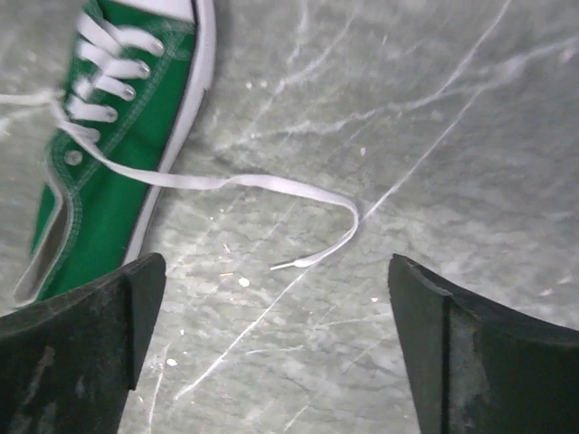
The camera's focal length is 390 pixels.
Input: How far away does point (179, 283) sit from the point where this was shot, in cm? Format: JSON
Output: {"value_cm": 30.9}
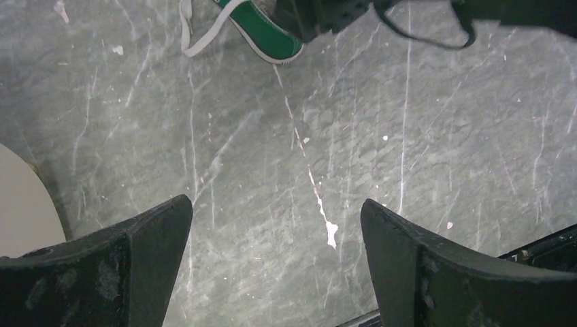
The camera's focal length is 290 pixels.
Input: How far away does point (52, 250) sit from the point where this was shot, in cm? Format: JSON
Output: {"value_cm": 7.9}
